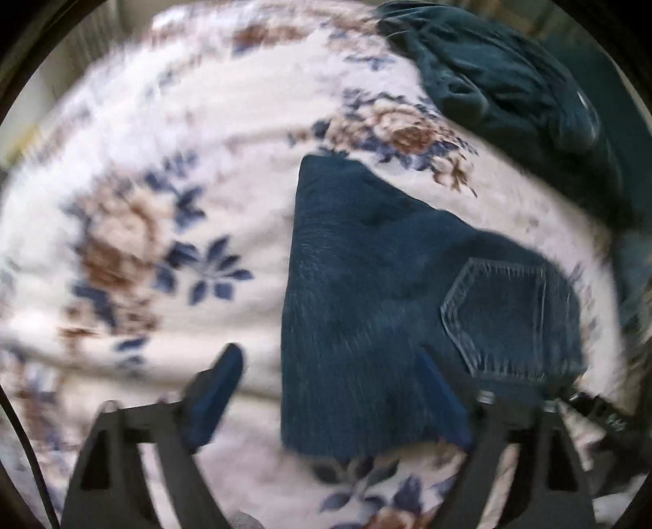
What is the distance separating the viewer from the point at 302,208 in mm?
155

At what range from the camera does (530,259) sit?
167mm

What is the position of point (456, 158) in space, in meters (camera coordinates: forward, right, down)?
(0.240, 0.150, -0.136)

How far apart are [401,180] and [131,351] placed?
0.853 feet

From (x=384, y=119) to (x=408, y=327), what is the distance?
236 millimetres

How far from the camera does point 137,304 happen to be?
13.5cm

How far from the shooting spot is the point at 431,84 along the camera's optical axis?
272 millimetres

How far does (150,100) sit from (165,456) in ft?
1.18

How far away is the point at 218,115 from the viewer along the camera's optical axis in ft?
0.64

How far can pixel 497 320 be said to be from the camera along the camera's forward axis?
5.60 inches

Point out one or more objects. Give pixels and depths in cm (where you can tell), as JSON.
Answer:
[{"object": "white floral blanket", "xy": [171, 134], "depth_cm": 18.1}, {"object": "crumpled dark teal garment", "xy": [509, 81]}]

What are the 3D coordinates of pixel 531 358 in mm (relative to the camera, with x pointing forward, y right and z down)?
(134, 154, 62)

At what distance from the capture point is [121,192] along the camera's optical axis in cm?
15.6

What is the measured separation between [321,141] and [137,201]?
0.17 m

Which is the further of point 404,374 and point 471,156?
point 471,156

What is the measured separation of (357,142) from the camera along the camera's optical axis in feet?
0.72

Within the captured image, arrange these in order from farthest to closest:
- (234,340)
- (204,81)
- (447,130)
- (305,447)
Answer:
1. (447,130)
2. (204,81)
3. (234,340)
4. (305,447)
